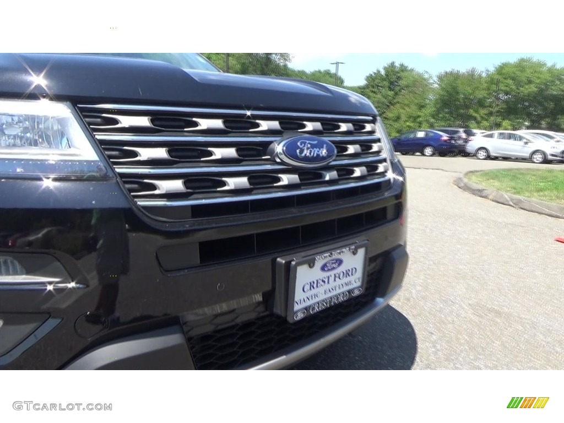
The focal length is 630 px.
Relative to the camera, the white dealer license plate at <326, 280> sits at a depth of 84.7 inches.
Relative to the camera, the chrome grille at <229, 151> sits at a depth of 76.1 inches.
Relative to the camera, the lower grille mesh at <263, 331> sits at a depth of 81.9 inches.
